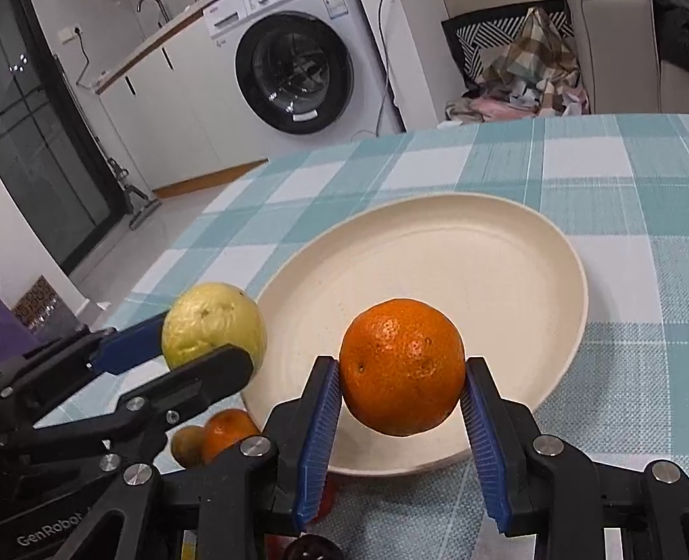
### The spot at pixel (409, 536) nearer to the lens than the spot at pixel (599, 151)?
Yes

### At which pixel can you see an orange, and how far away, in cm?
(402, 365), 10.3 cm

